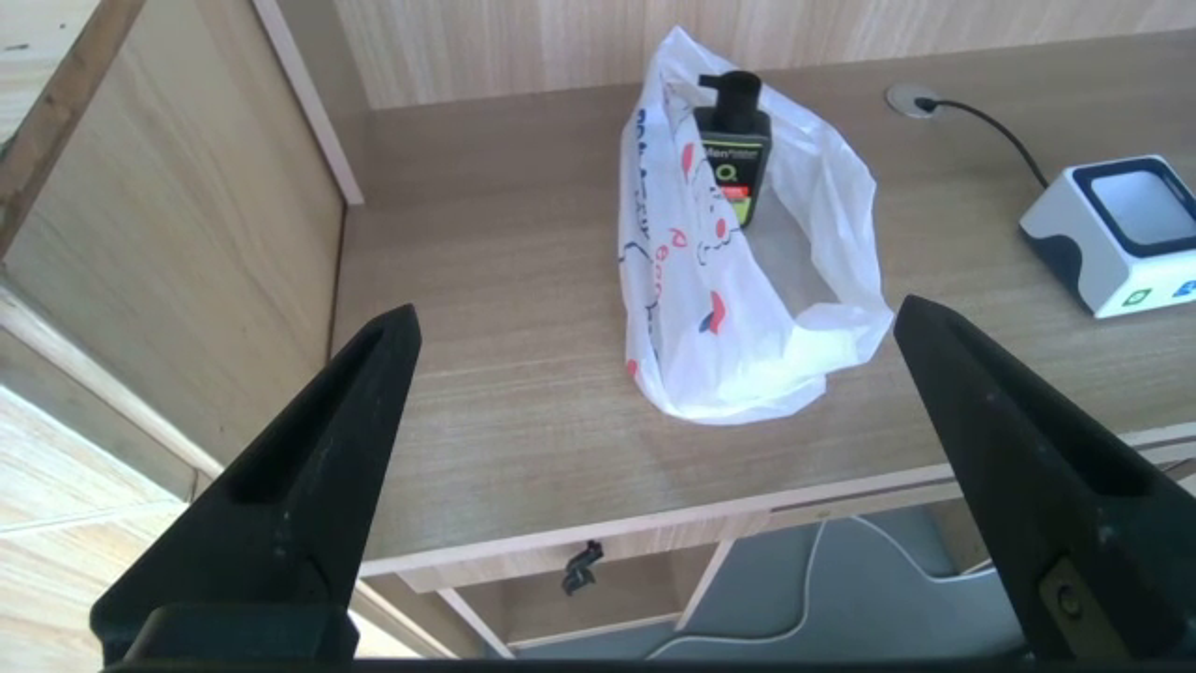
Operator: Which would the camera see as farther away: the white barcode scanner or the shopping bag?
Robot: Farther: the white barcode scanner
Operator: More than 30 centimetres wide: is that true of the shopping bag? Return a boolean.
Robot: False
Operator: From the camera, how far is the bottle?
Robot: Roughly 45.5 centimetres.
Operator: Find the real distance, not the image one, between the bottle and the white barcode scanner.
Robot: approx 29.7 centimetres
